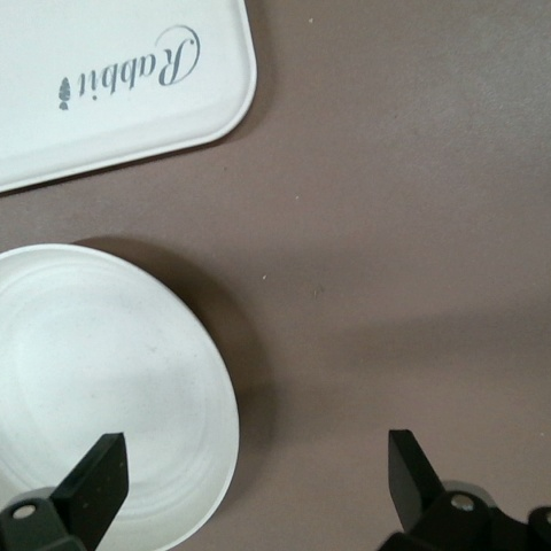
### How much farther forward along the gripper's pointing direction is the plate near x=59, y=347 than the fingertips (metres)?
0.112 metres.

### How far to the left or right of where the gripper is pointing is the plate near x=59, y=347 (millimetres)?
Just about 130 millimetres to the left.

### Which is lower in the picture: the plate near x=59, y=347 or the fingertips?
The fingertips are lower in the picture.

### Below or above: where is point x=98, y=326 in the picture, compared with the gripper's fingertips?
Point x=98, y=326 appears above the gripper's fingertips in the picture.

